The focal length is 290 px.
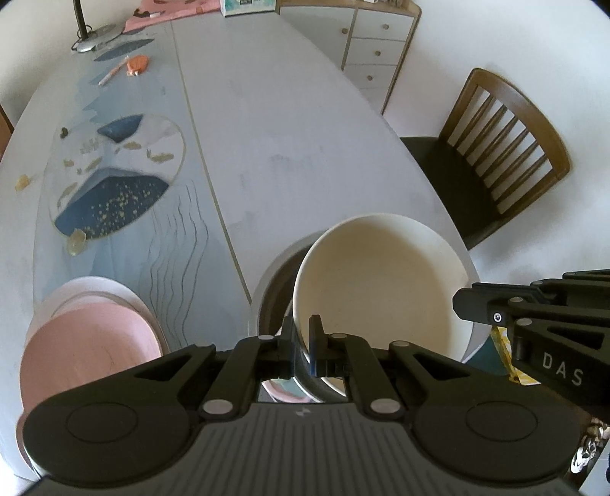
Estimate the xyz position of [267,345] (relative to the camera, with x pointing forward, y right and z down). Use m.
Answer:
(0.105, -0.013, 0.035)

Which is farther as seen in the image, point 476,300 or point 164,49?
point 164,49

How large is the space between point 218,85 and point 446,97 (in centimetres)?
93.0

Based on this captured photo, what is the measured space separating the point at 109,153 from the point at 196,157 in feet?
0.525

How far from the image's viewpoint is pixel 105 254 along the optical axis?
0.291m

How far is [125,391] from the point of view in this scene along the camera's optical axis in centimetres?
5.7

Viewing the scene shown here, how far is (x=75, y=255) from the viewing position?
284 mm

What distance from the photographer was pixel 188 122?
392 mm

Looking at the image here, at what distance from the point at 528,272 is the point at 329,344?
1107 millimetres

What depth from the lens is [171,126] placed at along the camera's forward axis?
38.7cm

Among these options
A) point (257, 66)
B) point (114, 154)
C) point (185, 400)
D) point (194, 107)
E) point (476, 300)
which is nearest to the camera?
point (185, 400)

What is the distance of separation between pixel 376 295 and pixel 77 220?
388 millimetres

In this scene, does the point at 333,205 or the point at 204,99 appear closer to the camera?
the point at 333,205

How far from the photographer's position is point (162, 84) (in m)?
0.437

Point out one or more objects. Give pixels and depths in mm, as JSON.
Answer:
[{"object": "long grey table", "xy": [289, 126], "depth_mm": 403}, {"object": "blue patterned mat", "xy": [114, 176], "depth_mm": 339}, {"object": "cream bowl", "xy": [377, 282], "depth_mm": 178}]

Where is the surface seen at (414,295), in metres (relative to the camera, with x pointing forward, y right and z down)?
(0.177, 0.074, 0.027)

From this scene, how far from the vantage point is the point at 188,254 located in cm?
30.4

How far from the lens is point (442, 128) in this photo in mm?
1007
